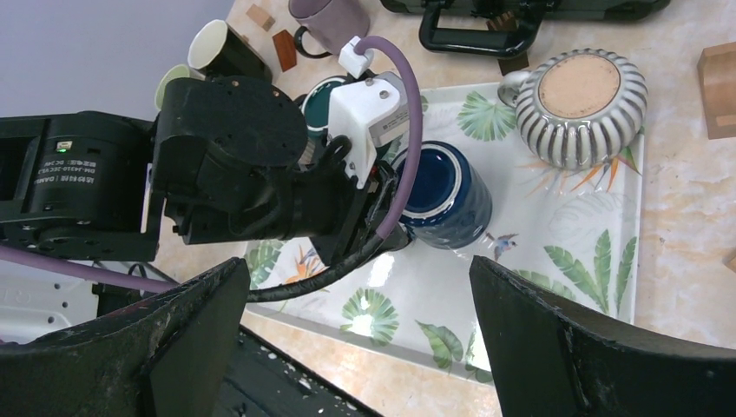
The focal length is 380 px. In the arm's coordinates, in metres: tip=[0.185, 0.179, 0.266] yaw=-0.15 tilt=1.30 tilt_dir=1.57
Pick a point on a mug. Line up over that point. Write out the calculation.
Mug: pixel (578, 100)
Where the gripper would land: (489, 321)
Gap right in the picture ≈ 0.107 m
Gap up in the picture ≈ 0.158 m
Picture right, in the arm's axes = (cos(yaw), sin(yaw)) = (cos(-0.15), sin(-0.15)) = (0.989, -0.149)
Picture up, in the arm's axes = (-sin(yaw), cos(yaw)) = (0.149, 0.989)
Move = gap right · picture right + gap up · picture up = 0.107 · (0.989, -0.149) + 0.158 · (0.149, 0.989) = (0.129, 0.140) m
New position = tip + move = (0.185, 0.179) + (0.129, 0.140) = (0.314, 0.319) m
Distance to move = √(0.129² + 0.140²) = 0.190 m
Lined up before the move (within 0.02 m)? 0.190 ≥ 0.02, so no
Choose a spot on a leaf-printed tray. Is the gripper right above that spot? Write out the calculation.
Leaf-printed tray: pixel (397, 308)
Where the gripper would land: (489, 321)
Gap right in the picture ≈ -0.095 m
Gap up in the picture ≈ 0.018 m
Picture right, in the arm's axes = (cos(yaw), sin(yaw)) = (cos(-0.15), sin(-0.15)) = (0.989, -0.149)
Picture up, in the arm's axes = (-sin(yaw), cos(yaw)) = (0.149, 0.989)
Move = gap right · picture right + gap up · picture up = -0.095 · (0.989, -0.149) + 0.018 · (0.149, 0.989) = (-0.091, 0.032) m
New position = tip + move = (0.185, 0.179) + (-0.091, 0.032) = (0.094, 0.211) m
Distance to move = √((-0.091)² + 0.032²) = 0.096 m
Lined up (within 0.02 m)? 0.096 ≥ 0.02, so no
